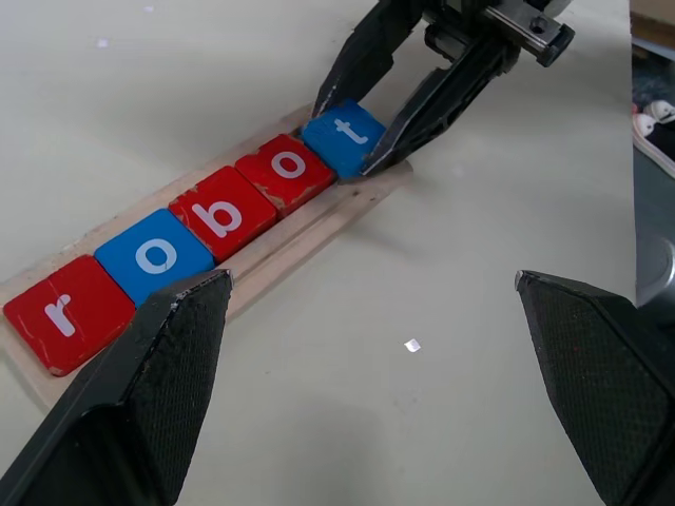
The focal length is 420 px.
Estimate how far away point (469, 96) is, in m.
0.166
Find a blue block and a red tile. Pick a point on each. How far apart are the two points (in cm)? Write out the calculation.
Blue block: at (155, 253), depth ≈ 15.3 cm
Red tile: at (76, 311), depth ≈ 13.9 cm
Gap in the image plane ≈ 2.9 cm
Depth gap = 15.3 - 13.9 = 1.4 cm
Distance = √(gap in the image plane² + depth gap²) = √(2.9² + 1.4²) = 3.2 cm
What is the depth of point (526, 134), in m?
0.226
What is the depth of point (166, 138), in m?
0.188
